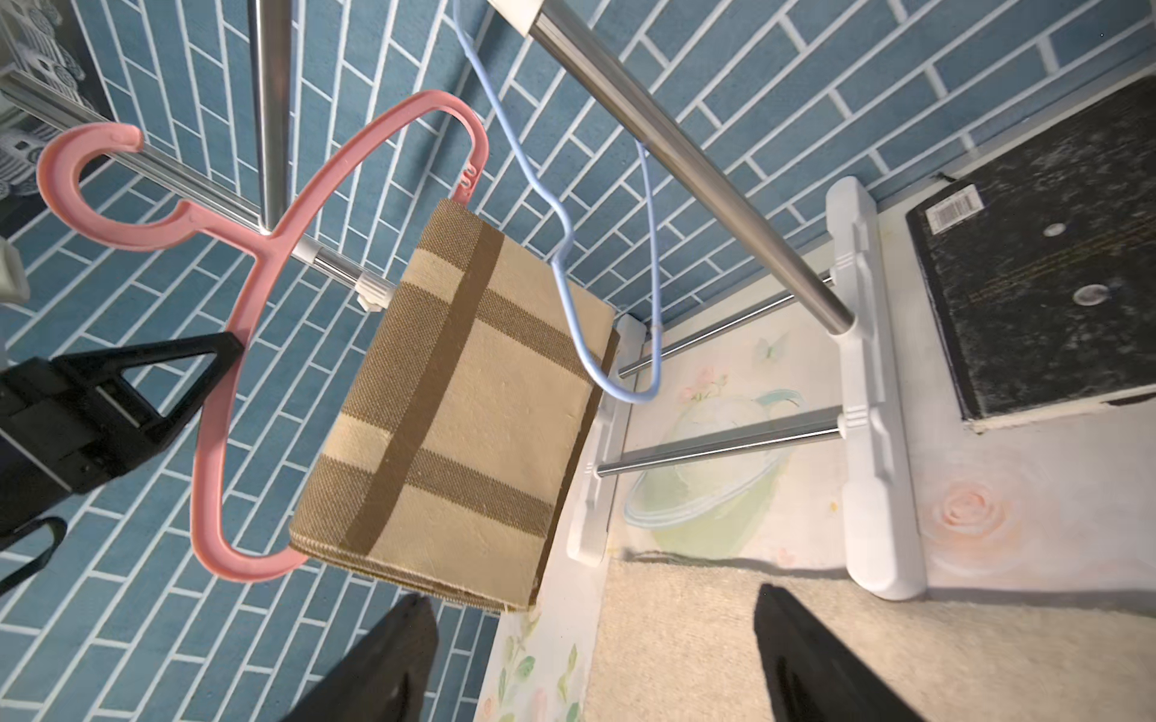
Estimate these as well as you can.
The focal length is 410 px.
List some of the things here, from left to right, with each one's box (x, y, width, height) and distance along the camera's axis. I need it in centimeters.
1. metal clothes rack: [0, 0, 855, 475]; 22.0 cm
2. brown plaid cloth: [290, 200, 327, 409]; 34.8 cm
3. metal clothes rack: [489, 0, 438, 600]; 26.9 cm
4. beige mat: [585, 561, 571, 161]; 39.9 cm

